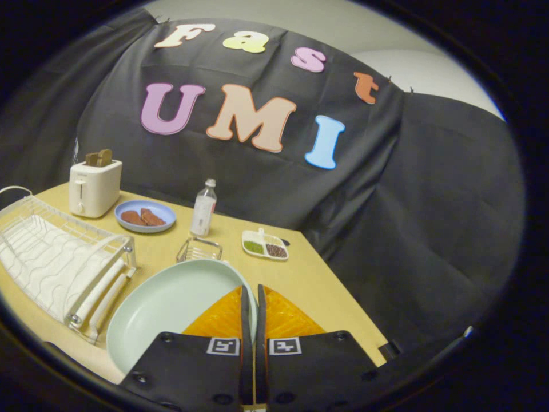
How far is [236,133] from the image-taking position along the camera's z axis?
0.777 m

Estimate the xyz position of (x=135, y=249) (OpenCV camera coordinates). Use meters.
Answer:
(-0.362, 0.128, 0.382)

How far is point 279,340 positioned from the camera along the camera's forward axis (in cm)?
6.5

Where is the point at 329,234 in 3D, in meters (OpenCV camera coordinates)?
(0.310, 0.177, 1.002)

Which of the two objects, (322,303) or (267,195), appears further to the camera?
(267,195)

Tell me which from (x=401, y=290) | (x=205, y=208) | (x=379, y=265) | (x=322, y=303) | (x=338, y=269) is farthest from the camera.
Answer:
(x=338, y=269)

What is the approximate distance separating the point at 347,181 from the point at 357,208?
0.592 ft

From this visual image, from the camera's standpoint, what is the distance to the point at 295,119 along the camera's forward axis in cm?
81.8

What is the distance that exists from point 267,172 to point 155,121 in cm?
61.8

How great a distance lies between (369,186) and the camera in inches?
39.84

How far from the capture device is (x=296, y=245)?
746 mm

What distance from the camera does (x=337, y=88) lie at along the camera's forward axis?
0.813m

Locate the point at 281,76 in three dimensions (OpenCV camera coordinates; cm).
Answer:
(5.7, -75.7, 73.2)

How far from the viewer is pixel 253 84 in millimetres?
716

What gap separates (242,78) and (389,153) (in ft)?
3.144

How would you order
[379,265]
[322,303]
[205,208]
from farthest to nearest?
[379,265]
[205,208]
[322,303]

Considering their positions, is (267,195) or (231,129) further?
(267,195)

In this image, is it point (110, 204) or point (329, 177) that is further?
point (329, 177)

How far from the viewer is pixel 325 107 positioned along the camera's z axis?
2.723 feet

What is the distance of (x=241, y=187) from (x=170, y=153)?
0.383 meters

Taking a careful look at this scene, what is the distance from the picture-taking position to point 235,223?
75.3 centimetres

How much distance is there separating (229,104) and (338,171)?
2.152 ft

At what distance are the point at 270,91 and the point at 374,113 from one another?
64.7 centimetres
